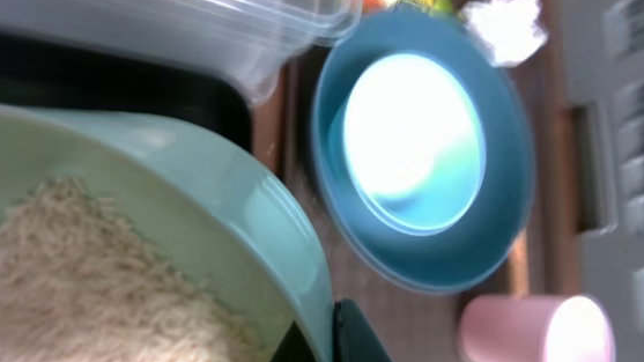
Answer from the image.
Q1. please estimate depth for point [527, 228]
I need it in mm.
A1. ~375 mm

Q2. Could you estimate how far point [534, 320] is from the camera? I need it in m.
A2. ~0.250 m

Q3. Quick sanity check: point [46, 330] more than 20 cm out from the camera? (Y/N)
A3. N

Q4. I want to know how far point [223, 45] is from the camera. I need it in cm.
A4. ~18.9 cm

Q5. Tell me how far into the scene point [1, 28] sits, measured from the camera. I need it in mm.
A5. ~179 mm

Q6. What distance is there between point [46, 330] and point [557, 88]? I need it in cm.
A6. ~51.1 cm

